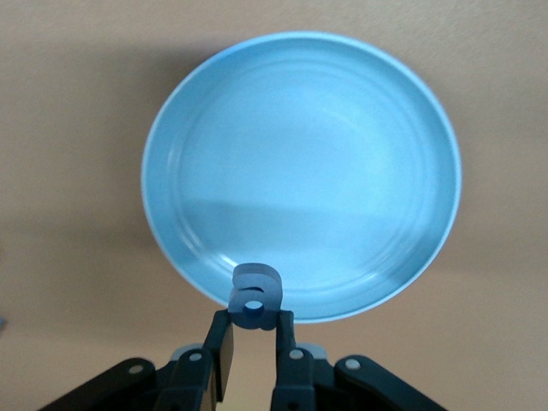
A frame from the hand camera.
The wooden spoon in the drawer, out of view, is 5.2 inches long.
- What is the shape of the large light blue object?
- Round
- Compute the depth difference, the spot at pixel (286, 211) minus the spot seen at (254, 295). Use cm.
- 8.5 centimetres
- For this image, determine the depth of the spot at pixel (251, 224). Use cm.
- 23.9 centimetres
- Estimate how far from the lens the spot at pixel (166, 268) is. Use cm.
- 27.0 centimetres
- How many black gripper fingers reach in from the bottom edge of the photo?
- Two
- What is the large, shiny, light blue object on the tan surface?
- It is a plate.
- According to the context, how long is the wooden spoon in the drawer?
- The wooden spoon is 5.2 inches long.
